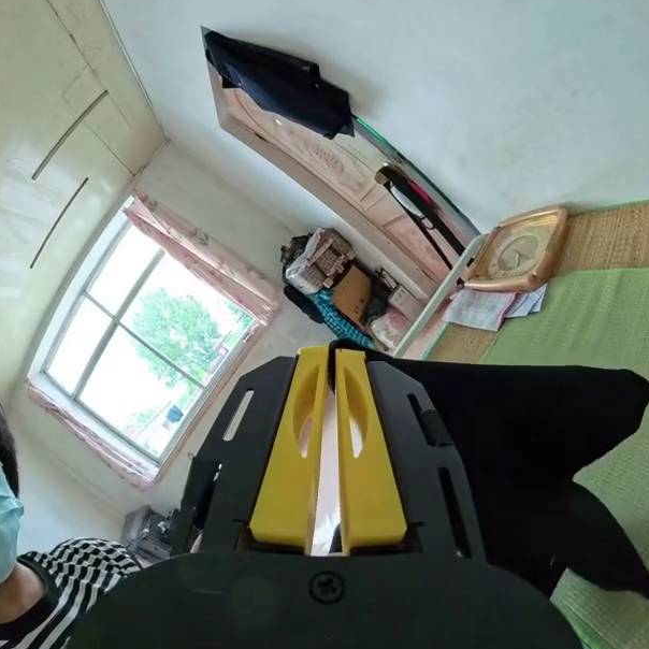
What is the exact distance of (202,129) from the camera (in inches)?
111.48

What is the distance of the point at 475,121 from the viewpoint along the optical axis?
1.04 meters

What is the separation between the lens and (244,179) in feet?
11.45

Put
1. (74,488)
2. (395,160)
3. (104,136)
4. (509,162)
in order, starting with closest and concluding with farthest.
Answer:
1. (509,162)
2. (395,160)
3. (104,136)
4. (74,488)

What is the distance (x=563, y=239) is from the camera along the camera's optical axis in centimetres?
99.1

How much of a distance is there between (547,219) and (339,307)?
244.4 cm

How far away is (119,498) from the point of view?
3.89 meters

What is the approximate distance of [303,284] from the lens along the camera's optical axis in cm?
325.7

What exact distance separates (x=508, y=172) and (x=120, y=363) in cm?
502.6

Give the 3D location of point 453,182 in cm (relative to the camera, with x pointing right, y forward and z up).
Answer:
(69.4, 147.5, 78.9)

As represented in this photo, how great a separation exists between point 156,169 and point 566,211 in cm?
465.1

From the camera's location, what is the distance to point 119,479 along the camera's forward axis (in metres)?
3.88

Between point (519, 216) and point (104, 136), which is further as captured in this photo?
point (104, 136)

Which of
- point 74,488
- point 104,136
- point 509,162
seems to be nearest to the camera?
point 509,162

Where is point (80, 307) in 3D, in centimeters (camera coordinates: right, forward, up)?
(-370.8, 374.4, 34.9)

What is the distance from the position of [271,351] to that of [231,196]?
2.23 meters

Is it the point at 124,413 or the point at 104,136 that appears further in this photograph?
the point at 124,413

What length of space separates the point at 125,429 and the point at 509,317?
5.23 m

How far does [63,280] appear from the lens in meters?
3.42

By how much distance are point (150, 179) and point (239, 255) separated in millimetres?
1743

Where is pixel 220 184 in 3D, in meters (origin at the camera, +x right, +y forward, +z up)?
(-1.429, 3.855, 1.960)

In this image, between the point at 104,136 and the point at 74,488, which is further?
the point at 74,488

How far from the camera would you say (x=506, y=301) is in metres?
1.15
